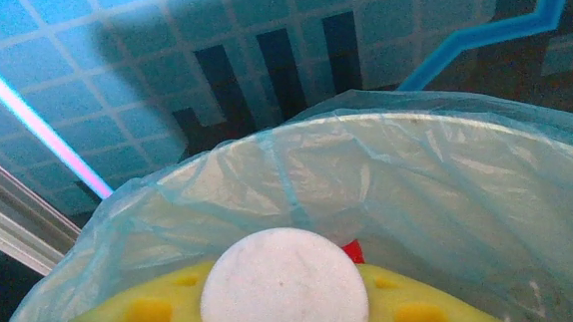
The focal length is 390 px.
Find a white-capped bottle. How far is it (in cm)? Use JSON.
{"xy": [285, 301], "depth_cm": 7.0}
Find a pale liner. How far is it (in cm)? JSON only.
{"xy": [410, 186], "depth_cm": 16.6}
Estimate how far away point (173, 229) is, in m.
0.176
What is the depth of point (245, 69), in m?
0.269
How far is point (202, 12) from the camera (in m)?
0.236
